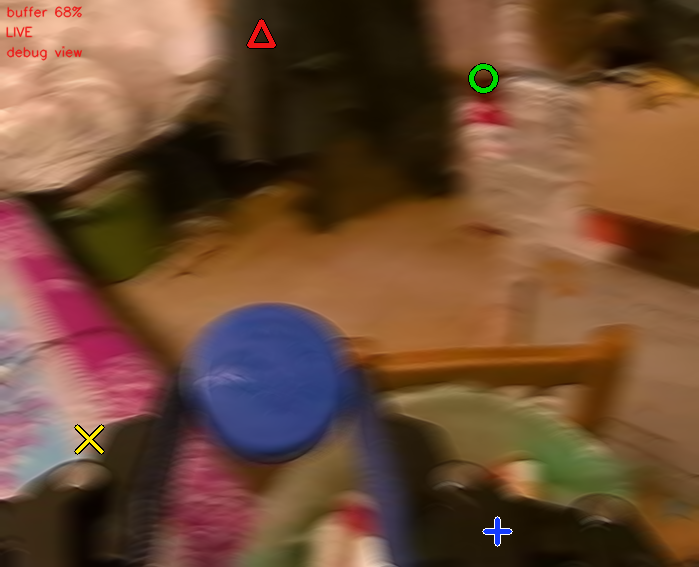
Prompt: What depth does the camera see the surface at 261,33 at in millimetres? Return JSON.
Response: {"answer_mm": 1046}

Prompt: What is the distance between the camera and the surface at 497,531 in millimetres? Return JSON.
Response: {"answer_mm": 72}

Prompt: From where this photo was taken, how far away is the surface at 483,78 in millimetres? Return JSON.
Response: {"answer_mm": 1126}

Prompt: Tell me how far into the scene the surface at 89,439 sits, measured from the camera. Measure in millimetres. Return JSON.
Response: {"answer_mm": 389}

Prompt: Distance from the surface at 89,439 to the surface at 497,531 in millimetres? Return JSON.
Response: {"answer_mm": 416}

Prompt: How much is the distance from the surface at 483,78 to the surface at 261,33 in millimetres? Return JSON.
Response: {"answer_mm": 542}

